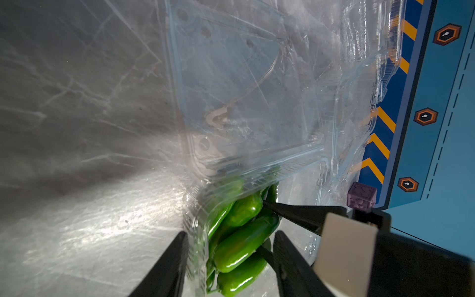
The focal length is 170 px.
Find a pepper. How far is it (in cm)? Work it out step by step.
Pixel: (238, 246)
Edge pixels: (237, 230), (254, 251)
Apparent span = sqrt((254 - 237)**2 + (251 - 230)**2) = 27 px
True span ~ 2.6 cm
Distance from the camera = focal length * true span / apparent span = 170 * 2.6 / 27 = 16.4 cm
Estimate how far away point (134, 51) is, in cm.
10.6
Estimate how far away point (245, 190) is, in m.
0.18
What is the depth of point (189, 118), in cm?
13.7
